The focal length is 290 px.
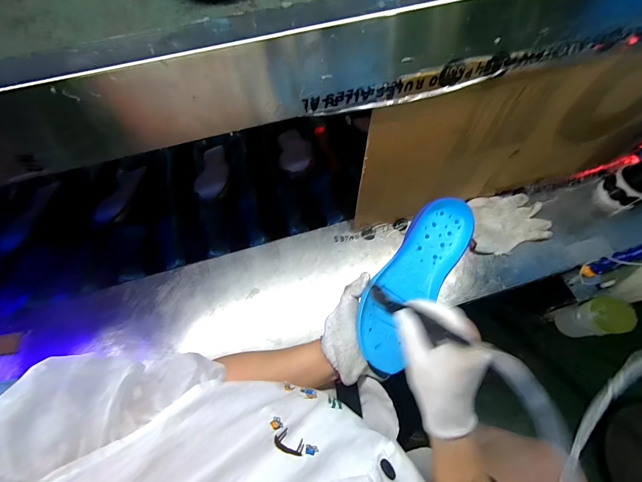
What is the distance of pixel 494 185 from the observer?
62.4 cm

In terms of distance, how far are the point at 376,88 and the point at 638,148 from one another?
2.374ft

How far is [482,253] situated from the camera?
616 mm

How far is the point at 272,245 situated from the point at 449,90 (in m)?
0.422

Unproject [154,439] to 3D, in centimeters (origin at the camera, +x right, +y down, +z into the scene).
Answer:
(-11.0, 13.1, 19.4)

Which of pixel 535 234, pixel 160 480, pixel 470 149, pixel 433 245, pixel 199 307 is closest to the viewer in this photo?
pixel 160 480

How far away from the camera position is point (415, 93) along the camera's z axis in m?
0.368

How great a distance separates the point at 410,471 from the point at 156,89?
64.3cm

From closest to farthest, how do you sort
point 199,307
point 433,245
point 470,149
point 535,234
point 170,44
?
point 170,44
point 433,245
point 470,149
point 199,307
point 535,234

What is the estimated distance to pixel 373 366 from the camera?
354 mm

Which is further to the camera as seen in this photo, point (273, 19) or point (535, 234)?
point (535, 234)

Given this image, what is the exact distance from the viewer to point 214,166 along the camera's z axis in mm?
696

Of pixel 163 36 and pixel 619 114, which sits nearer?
pixel 163 36

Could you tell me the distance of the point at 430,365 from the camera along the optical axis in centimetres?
30.0

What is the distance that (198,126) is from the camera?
64.0cm

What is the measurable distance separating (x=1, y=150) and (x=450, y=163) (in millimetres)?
606

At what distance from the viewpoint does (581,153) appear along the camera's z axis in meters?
0.613

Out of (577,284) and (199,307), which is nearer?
(199,307)

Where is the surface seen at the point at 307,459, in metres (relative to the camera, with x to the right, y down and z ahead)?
(-0.010, 0.175, 0.235)

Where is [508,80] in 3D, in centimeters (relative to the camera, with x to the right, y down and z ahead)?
(24.9, -21.2, 39.0)

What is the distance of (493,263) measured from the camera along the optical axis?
0.607m

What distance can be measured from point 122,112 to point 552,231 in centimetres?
84.2

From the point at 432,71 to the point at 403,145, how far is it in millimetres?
120
